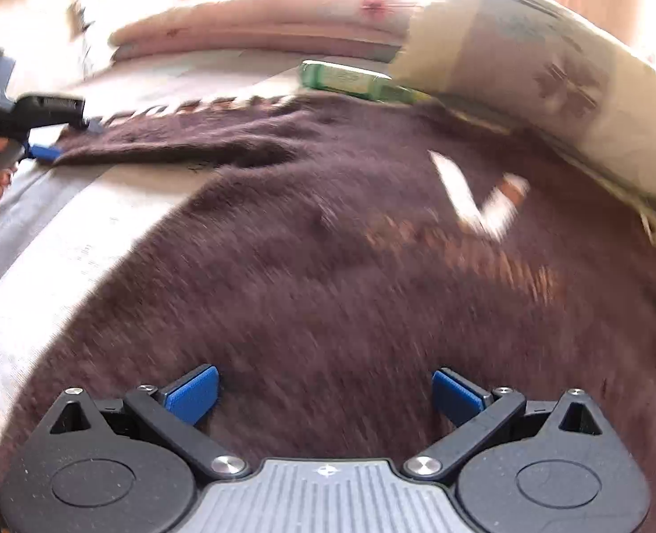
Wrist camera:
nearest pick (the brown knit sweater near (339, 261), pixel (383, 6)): the brown knit sweater near (339, 261)
